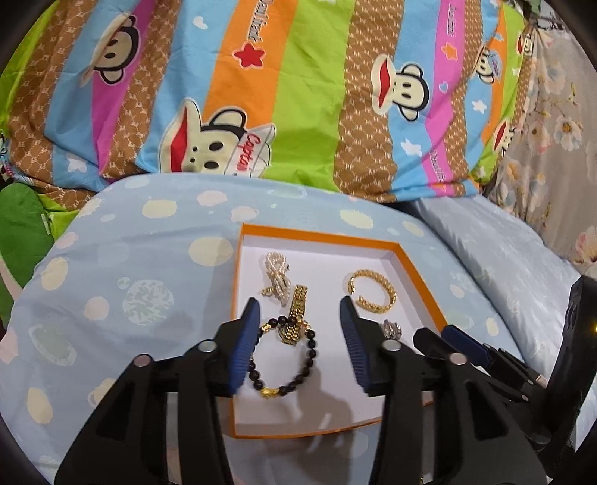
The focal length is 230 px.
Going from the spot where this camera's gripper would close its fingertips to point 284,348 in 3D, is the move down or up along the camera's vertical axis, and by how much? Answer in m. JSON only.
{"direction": "down", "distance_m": 0.052}

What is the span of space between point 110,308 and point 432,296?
0.323m

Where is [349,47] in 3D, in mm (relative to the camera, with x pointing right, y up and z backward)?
(121, 465, -391)

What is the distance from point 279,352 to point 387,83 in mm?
613

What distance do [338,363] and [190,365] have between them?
14.3cm

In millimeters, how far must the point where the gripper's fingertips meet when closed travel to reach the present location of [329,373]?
82

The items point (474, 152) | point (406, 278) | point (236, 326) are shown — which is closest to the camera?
point (236, 326)

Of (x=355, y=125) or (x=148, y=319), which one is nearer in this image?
(x=148, y=319)

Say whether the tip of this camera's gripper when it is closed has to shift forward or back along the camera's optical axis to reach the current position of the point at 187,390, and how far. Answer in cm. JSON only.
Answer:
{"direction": "back", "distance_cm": 7.8}

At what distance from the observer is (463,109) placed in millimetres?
539

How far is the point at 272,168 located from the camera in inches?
15.98

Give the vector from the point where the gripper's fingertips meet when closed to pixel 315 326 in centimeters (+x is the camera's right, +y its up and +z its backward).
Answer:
(1.6, -4.1, -6.6)

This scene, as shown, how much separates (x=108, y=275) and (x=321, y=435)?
0.236 meters

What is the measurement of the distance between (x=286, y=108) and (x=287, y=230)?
0.930 feet

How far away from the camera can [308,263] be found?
260 millimetres

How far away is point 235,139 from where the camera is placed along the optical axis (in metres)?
0.383

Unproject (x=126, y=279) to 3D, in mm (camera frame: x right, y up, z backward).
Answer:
(-167, -36, -175)

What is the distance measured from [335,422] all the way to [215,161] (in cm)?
41.6

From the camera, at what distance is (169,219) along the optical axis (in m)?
0.259

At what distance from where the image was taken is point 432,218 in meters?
0.435

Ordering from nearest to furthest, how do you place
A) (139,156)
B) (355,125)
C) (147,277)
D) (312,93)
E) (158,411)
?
(158,411)
(147,277)
(139,156)
(312,93)
(355,125)

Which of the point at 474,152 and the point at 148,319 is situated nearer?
the point at 148,319

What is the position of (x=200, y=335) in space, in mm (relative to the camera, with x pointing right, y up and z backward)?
(-79, -74, -162)

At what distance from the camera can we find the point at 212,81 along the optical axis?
1.046 ft

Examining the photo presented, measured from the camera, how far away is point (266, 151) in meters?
0.412

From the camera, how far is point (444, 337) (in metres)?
0.167
